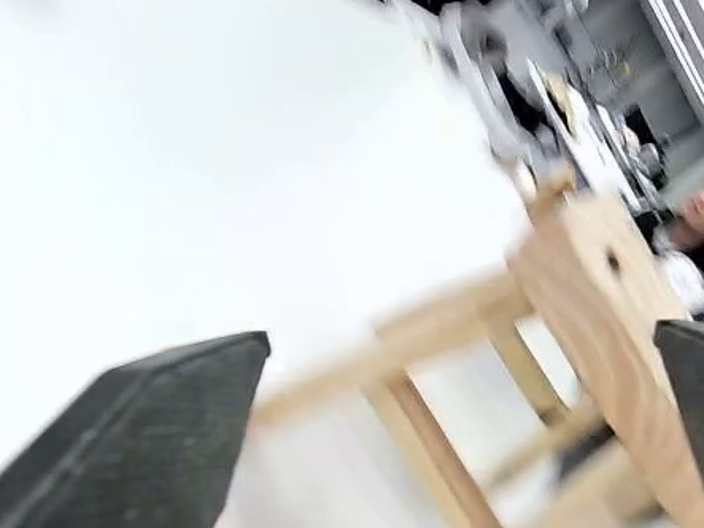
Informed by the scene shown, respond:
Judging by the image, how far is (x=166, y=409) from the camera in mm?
71

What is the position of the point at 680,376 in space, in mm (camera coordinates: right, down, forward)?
(61, 20, 79)

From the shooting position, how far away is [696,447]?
74 millimetres

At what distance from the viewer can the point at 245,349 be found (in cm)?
9.6

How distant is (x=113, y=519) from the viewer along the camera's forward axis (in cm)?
6.0

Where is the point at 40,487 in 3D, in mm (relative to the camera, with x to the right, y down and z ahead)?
(-31, 23, 53)

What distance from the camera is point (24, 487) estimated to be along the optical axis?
53mm

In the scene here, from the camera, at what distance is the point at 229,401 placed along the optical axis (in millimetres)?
89

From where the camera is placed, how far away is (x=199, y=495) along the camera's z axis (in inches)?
3.09

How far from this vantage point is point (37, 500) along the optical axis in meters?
0.052

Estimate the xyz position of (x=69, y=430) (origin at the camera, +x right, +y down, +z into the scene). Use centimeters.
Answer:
(-3.3, 2.0, 6.1)

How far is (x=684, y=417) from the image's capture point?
0.078 m
